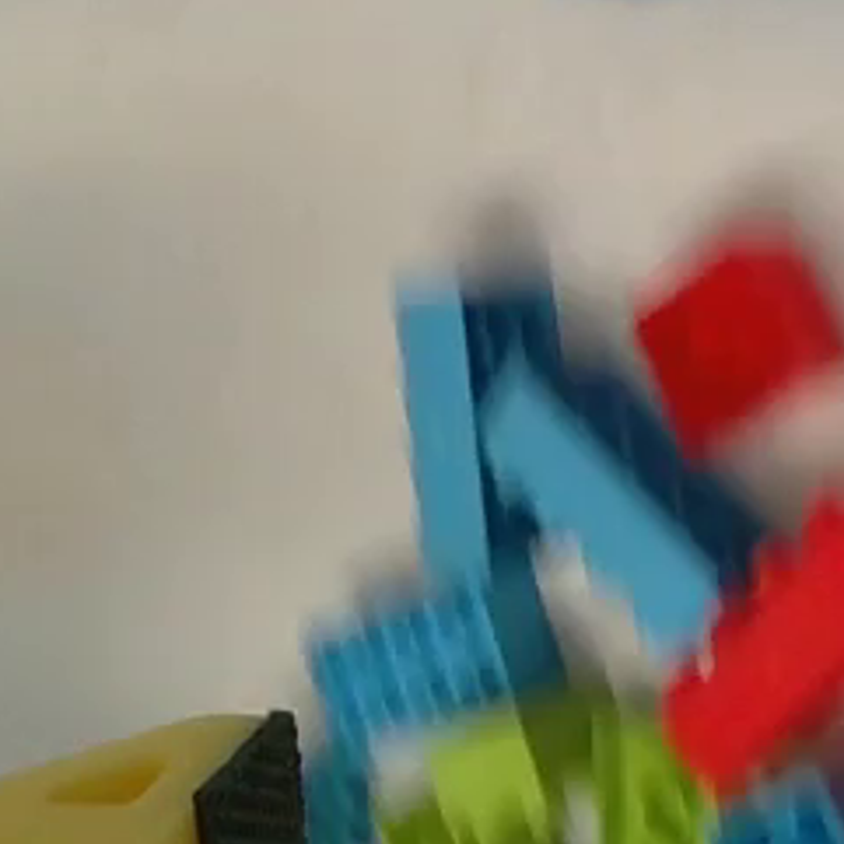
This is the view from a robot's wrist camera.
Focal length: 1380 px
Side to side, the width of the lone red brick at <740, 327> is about 0.039 meters.
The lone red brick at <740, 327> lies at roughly 0.264 meters from the camera.
